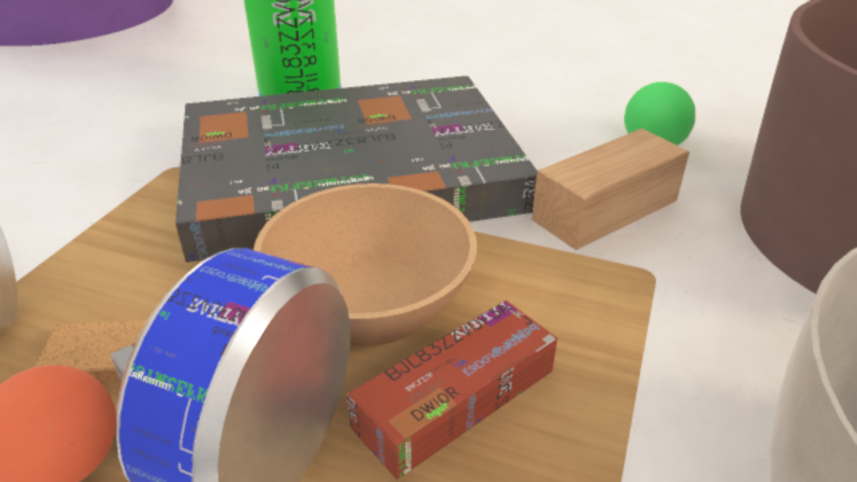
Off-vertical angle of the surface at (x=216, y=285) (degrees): 88
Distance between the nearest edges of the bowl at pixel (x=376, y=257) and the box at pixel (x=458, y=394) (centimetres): 1.0
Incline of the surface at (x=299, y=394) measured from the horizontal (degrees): 90
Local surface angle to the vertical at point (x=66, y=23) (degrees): 6
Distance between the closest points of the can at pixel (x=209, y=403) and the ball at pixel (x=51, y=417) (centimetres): 2.7
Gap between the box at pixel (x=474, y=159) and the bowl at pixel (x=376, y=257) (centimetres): 0.5
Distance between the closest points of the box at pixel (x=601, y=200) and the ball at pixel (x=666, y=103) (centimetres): 2.2
